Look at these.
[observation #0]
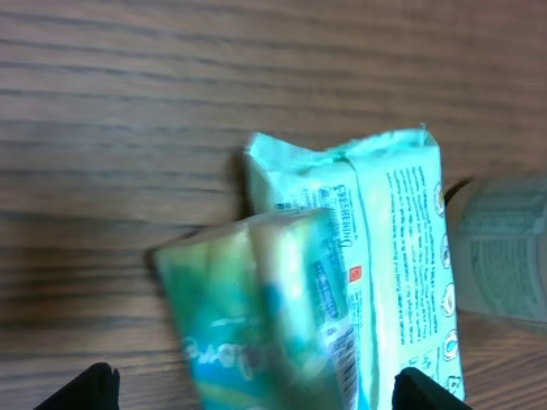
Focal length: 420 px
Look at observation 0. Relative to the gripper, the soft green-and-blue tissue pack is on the right.
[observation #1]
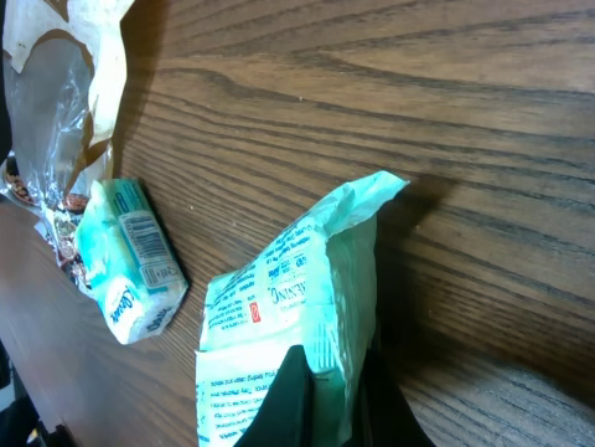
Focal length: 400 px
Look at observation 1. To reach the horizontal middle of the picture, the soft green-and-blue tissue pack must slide right.
